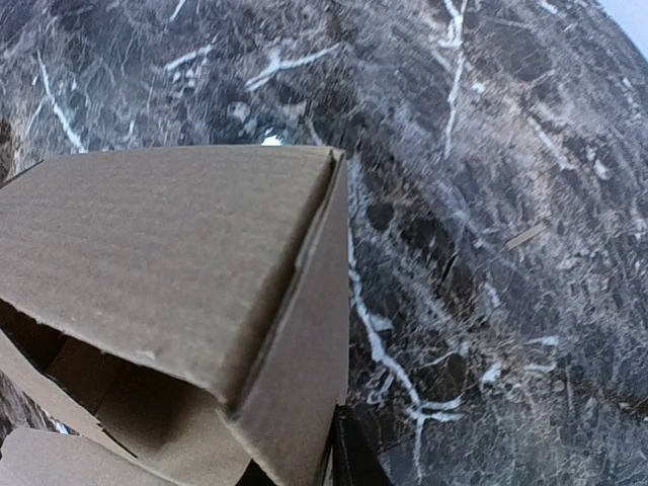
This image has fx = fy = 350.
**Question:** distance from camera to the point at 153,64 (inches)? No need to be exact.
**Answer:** 9 in

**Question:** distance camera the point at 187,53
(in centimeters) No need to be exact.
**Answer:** 22 cm

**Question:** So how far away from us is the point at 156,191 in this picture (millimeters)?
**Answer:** 65 mm

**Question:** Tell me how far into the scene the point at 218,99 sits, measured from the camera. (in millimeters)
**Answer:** 213 mm

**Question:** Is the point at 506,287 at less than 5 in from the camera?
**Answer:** no

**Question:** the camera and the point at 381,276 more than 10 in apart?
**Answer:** no

